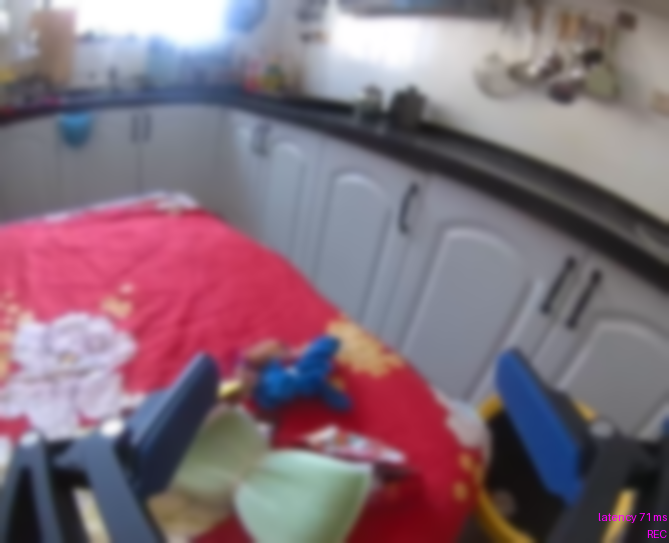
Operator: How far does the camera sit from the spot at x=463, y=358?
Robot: I'd say 30.2 inches.
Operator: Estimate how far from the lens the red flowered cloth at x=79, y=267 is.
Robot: Maybe 15.0 inches.
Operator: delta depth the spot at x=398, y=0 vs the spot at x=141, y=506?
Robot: Just about 43.0 inches.
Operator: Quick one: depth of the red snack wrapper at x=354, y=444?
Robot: Roughly 9.2 inches.
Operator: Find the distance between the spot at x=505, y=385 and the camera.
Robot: It's 3.9 inches away.
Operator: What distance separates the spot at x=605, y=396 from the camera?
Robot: Its depth is about 19.3 inches.
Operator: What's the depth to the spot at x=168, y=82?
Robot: That's 64.7 inches.
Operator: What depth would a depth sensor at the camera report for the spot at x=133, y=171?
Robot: It's 53.1 inches away.
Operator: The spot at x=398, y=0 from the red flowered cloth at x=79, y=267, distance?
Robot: I get 61.3 inches.
